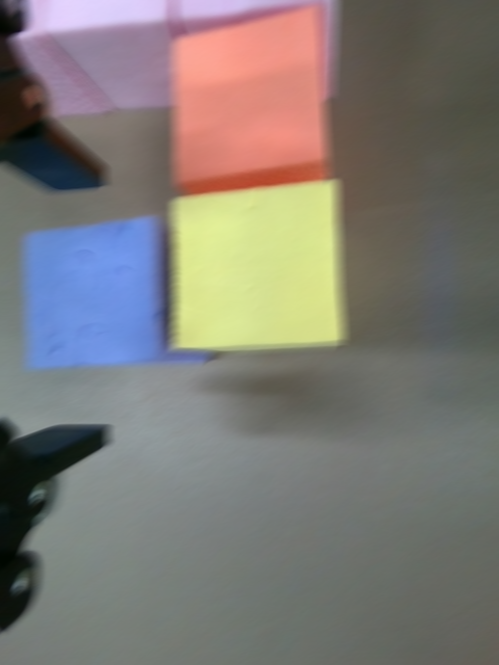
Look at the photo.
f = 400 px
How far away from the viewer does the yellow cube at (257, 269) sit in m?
0.150m.
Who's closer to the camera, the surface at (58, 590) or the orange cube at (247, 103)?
The orange cube at (247, 103).
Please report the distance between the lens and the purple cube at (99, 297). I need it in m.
0.158m.
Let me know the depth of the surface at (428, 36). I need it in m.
0.201m.
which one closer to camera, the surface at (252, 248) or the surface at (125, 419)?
The surface at (252, 248).
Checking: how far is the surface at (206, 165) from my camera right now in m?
0.156m.
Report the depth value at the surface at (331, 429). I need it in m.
0.199m.
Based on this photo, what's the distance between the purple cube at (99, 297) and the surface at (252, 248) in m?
0.063m.
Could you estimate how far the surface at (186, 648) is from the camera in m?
0.208m.
